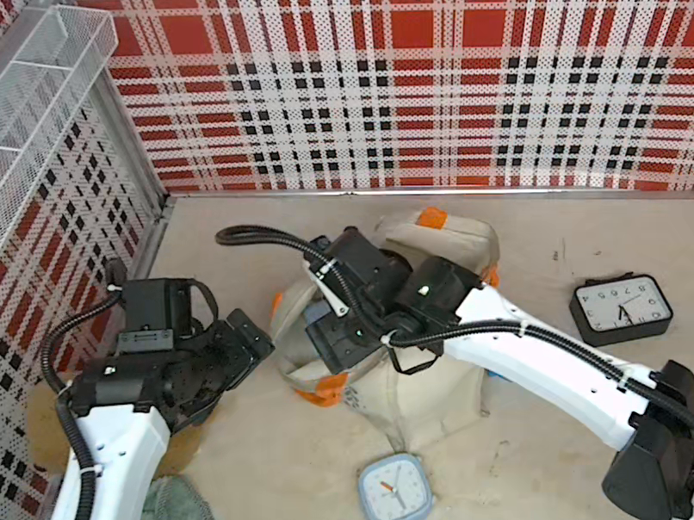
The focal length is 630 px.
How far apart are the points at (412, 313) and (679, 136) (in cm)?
83.9
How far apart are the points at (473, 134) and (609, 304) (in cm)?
40.7
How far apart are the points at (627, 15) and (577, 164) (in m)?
0.33
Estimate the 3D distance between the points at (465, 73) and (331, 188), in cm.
37.3
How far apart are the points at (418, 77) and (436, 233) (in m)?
0.32
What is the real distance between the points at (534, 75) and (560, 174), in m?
0.25
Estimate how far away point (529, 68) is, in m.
1.07
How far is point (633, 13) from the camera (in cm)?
99.0
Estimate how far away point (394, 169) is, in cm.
126.1
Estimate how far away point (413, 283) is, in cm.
58.5
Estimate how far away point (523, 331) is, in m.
0.54
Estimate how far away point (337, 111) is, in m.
1.14
